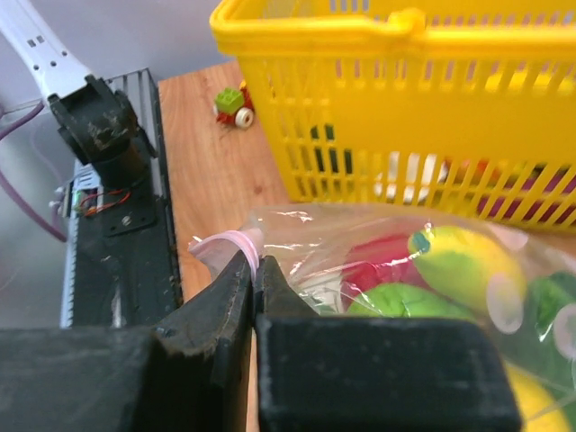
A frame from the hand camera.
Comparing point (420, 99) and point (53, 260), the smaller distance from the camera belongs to point (420, 99).
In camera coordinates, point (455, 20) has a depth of 51.5 centimeters.
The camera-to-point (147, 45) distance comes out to 71.6 centimeters.
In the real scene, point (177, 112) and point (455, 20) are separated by 43.6 centimeters, point to point.
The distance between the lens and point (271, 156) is 54.8 centimeters.
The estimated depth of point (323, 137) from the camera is 36.9 centimeters.
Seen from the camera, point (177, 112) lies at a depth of 64.4 centimeters.
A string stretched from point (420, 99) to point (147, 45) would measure 59.8 centimeters.
